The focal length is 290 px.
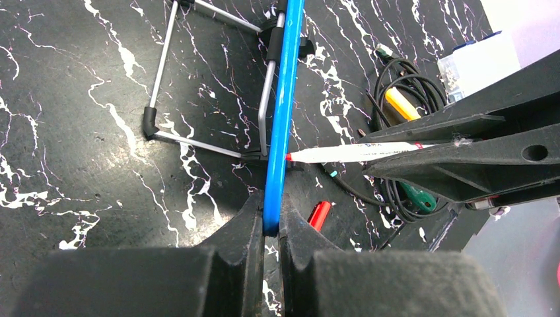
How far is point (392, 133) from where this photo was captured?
168 millimetres

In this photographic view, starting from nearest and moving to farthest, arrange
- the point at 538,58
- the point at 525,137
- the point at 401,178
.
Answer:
the point at 525,137 → the point at 401,178 → the point at 538,58

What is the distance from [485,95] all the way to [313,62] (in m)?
0.246

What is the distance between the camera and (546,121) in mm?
143

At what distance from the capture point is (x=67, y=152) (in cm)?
23.6

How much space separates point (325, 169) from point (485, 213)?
387 millimetres

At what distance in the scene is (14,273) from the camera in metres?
0.213

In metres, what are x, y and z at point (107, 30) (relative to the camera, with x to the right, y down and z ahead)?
(-0.154, -0.121, 0.261)

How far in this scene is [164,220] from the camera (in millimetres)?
267

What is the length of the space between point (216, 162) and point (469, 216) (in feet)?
1.530

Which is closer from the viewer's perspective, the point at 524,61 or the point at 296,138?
the point at 296,138

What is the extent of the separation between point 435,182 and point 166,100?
243 millimetres

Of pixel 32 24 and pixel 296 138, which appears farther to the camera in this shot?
pixel 296 138

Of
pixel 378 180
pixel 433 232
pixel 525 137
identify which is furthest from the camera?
pixel 433 232

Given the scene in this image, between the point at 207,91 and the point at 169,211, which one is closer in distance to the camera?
the point at 169,211

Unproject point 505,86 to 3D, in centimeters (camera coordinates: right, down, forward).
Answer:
(12.3, -4.0, 15.0)

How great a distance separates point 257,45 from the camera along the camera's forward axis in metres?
0.335

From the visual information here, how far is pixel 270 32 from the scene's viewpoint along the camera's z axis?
0.321 meters

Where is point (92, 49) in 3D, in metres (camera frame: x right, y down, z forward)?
(-0.164, -0.100, 0.253)

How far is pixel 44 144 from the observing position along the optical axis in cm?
23.0

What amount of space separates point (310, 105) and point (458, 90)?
30.9 centimetres

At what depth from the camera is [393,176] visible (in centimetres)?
17.8
